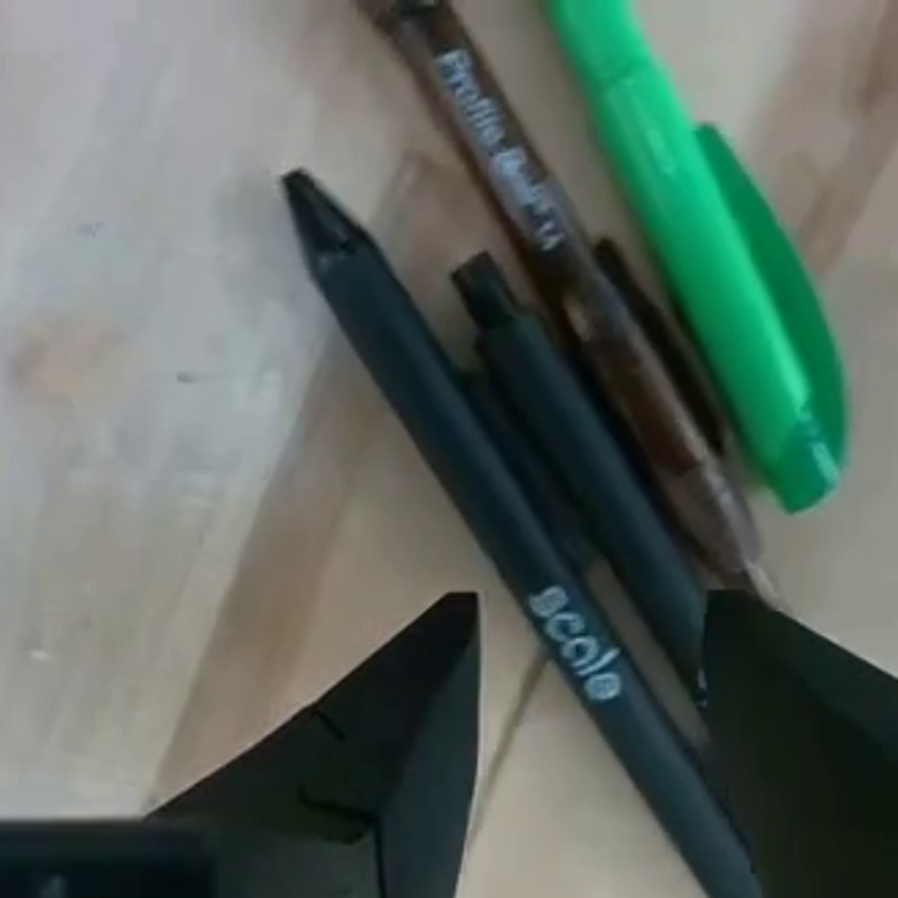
- Which direction, as seen by the camera, would carry the brown pen @ (533, 203) away from the green pen @ (711, 260) rather than toward it: left or right?
= left
- If this photo were printed on clear film and viewed from the front, would the brown pen @ (533, 203) be on the right or left of the green pen @ (711, 260)?
= left
